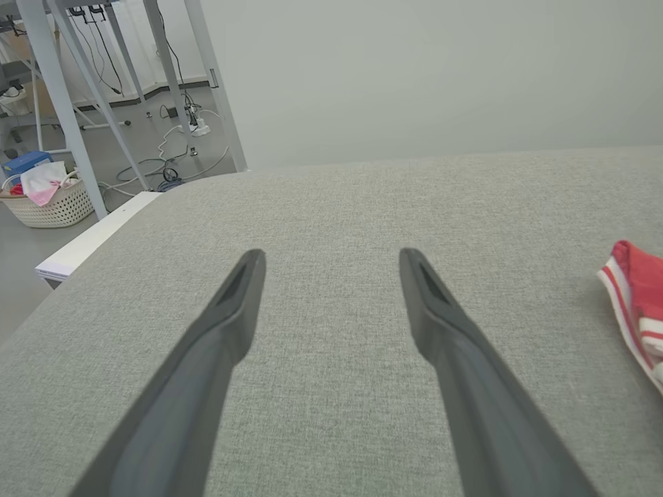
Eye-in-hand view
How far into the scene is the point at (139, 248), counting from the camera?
355mm
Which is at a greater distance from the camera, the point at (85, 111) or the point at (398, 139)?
The point at (85, 111)
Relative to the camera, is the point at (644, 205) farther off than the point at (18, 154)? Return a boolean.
False
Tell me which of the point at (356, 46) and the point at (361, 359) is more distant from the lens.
The point at (356, 46)
